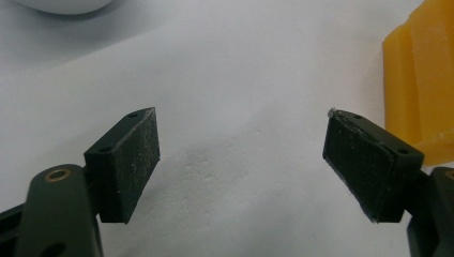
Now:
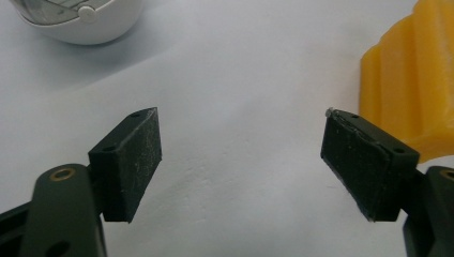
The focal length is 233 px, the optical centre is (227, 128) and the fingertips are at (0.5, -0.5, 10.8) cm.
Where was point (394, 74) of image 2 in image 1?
[433, 52]
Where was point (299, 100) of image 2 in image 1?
[316, 85]
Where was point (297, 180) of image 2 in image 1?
[318, 178]
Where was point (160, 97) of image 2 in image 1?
[155, 80]
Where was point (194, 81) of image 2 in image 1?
[195, 63]
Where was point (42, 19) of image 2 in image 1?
out of view
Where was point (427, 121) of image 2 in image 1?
out of view
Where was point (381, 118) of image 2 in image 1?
[417, 108]
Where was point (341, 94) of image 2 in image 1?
[363, 80]
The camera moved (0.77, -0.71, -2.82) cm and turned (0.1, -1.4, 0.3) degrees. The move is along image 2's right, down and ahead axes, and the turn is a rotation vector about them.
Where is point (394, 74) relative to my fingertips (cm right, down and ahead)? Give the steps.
Match in image 1: (433, 52)
Lens distortion: small
Corrected for the turn = (433, 52) rotated by (-0.1, 1.4, -0.3) degrees = (443, 50)
Disparity in x = 443 − 394 = 49 px
Pixels from centre = 443 − 227 = 216 px
Depth = (focal length × move right − pixels from centre × move ahead) / disparity = (233 × 0.77 − 216 × (-2.82)) / 49 = (179.41 − (-609.12)) / 49 = 788.53 / 49 = 16.1 cm
Right of the camera ≈ 11.7 cm
Down from the camera ≈ -3.8 cm
Offset = (right, down, depth) − fingertips = (11.7, -3.8, 16.1) − (0.5, -0.5, 10.8) = (11.2, -3.3, 5.3) cm
If I closed now, would that point be between the fingertips? no
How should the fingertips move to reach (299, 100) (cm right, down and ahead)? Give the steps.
Match in image 1: (316, 85)
Lens distortion: small
Corrected for the turn = (316, 85) rotated by (-0.1, 1.4, -0.3) degrees = (322, 85)
Disparity in x = 322 − 299 = 23 px
Pixels from centre = 322 − 227 = 95 px
Depth = (focal length × move right − pixels from centre × move ahead) / disparity = (233 × 0.77 − 95 × (-2.82)) / 23 = (179.41 − (-267.9)) / 23 = 447.31 / 23 = 19.4 cm
Right of the camera = (x − centre x) × depth / focal length = (299 − 227) × 19.4 / 233 = 6.0 cm
Down from the camera = (y − centre y) × depth / focal length = (100 − 128) × 19.4 / 233 = -2.3 cm
Offset = (right, down, depth) − fingertips = (6.0, -2.3, 19.4) − (0.5, -0.5, 10.8) = (5.5, -1.8, 8.6) cm
If I closed now, would that point be between the fingertips? no
